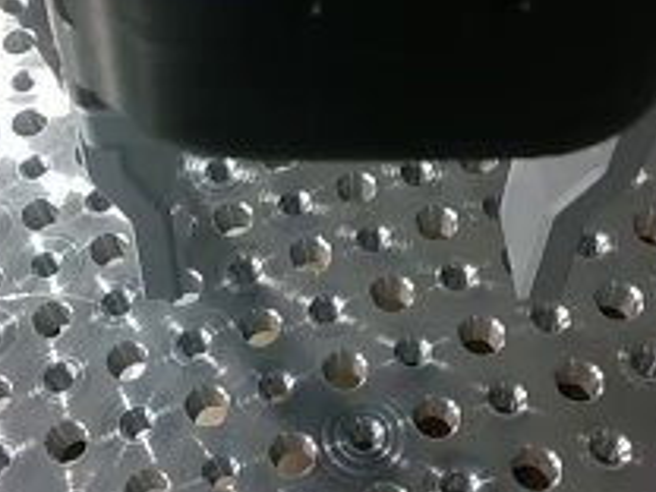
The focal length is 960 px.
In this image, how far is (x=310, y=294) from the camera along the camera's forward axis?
0.662 ft

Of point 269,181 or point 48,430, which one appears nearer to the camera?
point 48,430

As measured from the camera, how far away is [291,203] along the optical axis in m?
0.215

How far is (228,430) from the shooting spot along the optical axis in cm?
18.6

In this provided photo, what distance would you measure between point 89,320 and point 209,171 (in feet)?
0.146

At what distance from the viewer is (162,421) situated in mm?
188

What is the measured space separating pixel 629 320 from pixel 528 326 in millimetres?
20

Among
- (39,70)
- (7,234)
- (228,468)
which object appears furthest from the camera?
(39,70)

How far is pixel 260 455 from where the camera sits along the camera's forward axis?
18.3 cm

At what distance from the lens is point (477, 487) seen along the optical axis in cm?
17.8

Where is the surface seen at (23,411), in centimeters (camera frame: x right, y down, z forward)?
(-6.1, 3.3, 19.1)

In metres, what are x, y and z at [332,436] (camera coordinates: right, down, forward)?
(0.001, 0.037, 0.185)

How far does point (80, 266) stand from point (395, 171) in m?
0.073

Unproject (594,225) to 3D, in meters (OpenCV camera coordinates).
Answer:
(0.057, -0.004, 0.208)

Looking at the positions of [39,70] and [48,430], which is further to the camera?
[39,70]

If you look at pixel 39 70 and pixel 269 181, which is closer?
pixel 269 181

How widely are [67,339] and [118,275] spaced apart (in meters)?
0.018

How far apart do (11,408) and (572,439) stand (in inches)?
4.34

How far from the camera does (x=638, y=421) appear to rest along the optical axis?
0.602 ft

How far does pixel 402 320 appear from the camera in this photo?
19.7 cm

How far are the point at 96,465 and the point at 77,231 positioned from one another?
0.056 m

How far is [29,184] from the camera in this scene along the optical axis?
222 millimetres

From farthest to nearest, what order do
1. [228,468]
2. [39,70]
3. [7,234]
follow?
[39,70], [7,234], [228,468]
